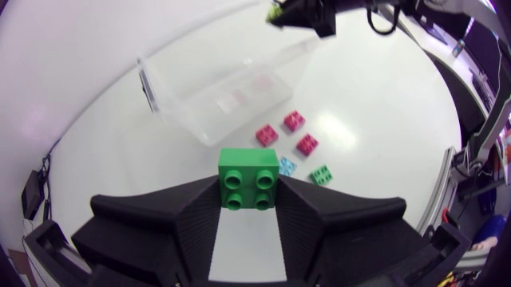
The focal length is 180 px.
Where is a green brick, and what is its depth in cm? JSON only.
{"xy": [247, 164], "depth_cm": 9.3}
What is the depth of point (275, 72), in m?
0.266
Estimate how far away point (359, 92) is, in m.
0.393
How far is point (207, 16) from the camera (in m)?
0.545
